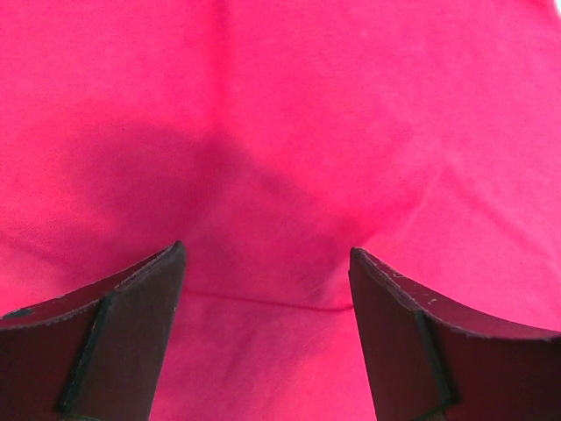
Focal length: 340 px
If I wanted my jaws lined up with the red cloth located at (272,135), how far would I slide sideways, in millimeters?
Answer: right by 2
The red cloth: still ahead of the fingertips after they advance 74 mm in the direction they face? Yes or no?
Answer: No
